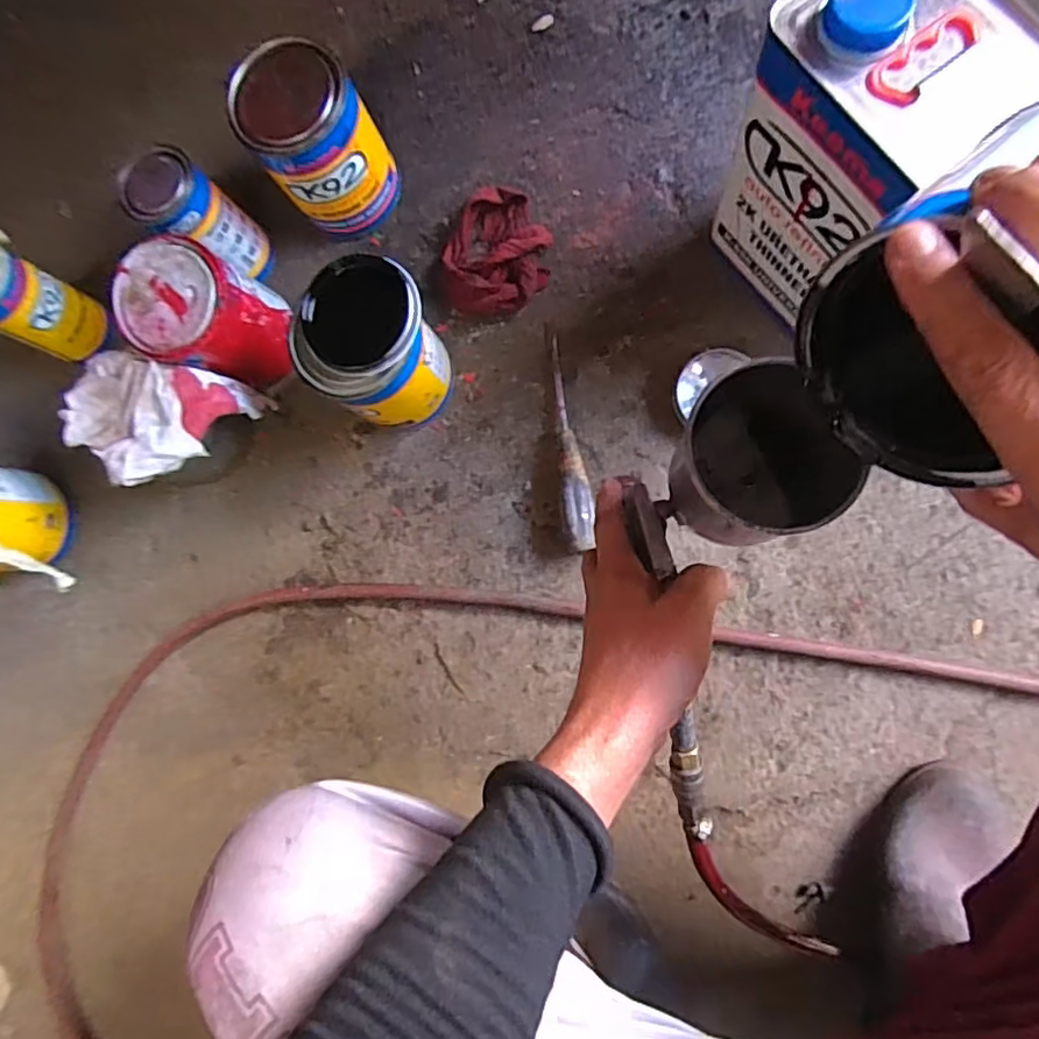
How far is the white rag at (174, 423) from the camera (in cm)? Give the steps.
Opposite edges: (87, 362), (275, 410)
True size parallel to the image plane ≈ 17.4 cm
Apparent size = √((275 − 87)² + (410 − 362)²) = 194 px
Focal length ≈ 660 px
Distance = focal length × true size ÷ apparent size = 660 × 17.4 ÷ 194 = 59.2 cm
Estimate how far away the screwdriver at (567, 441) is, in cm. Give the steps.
Opposite edges: (556, 336), (578, 553)
True size parallel to the image plane ≈ 19.9 cm
Apparent size = √((578 − 556)² + (553 − 336)²) = 218 px
Distance = focal length × true size ÷ apparent size = 660 × 19.9 ÷ 218 = 60.2 cm
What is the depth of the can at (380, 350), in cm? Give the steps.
Opposite edges: (372, 254), (372, 425)
True size parallel to the image plane ≈ 15.2 cm
Apparent size = 425 − 254 = 171 px
Distance = focal length × true size ÷ apparent size = 660 × 15.2 ÷ 171 = 58.7 cm
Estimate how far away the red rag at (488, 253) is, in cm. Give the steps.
Opposite edges: (493, 186), (493, 321)
True size parallel to the image plane ≈ 13.0 cm
Apparent size = 321 − 186 = 135 px
Distance = focal length × true size ÷ apparent size = 660 × 13.0 ÷ 135 = 63.6 cm
